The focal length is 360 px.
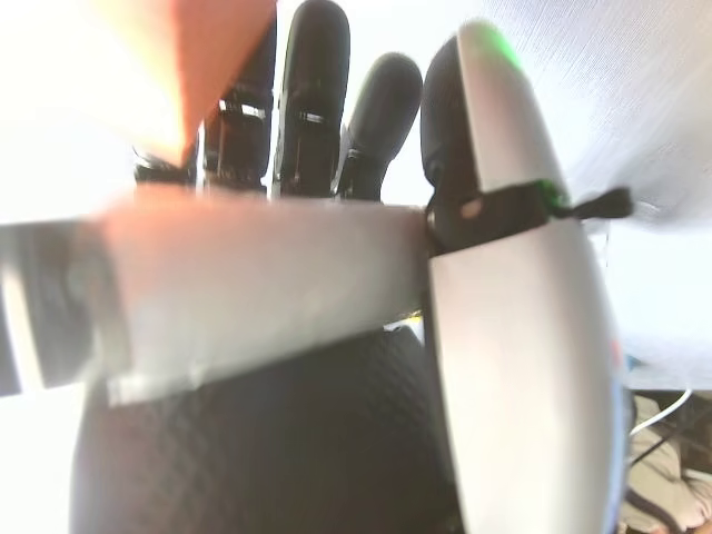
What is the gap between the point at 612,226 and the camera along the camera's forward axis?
194mm
